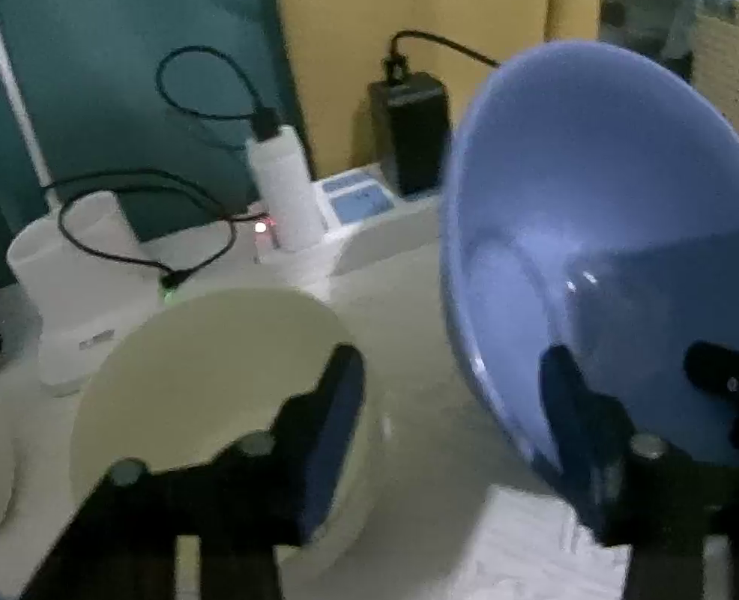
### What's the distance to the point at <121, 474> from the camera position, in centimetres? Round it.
8

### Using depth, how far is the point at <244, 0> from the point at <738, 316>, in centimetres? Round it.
34

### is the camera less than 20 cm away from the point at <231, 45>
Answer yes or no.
No.

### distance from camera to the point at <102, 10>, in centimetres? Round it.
21

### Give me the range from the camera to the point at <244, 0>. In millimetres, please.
255

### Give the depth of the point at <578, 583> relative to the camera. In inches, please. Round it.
5

